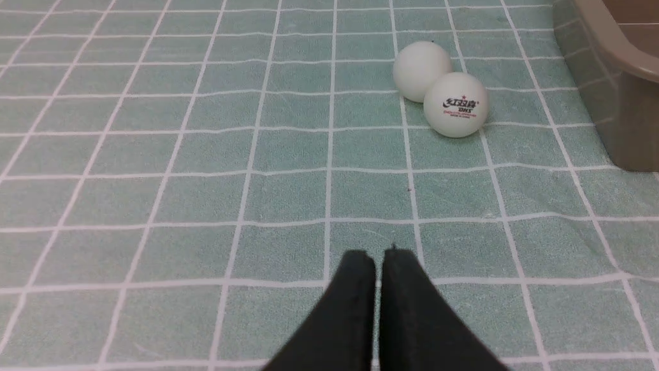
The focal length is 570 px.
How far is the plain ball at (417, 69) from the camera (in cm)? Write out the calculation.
Physical size: about 3.9 cm
Opposite edges: (398, 89), (440, 46)
Apparent size = sqrt((440 - 398)^2 + (89 - 46)^2) = 60 px
Depth = focal length * physical size / apparent size = 570 * 3.9 / 60 = 37.0 cm
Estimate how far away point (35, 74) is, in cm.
40.0
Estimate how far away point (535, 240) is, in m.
0.296
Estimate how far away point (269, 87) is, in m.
0.394
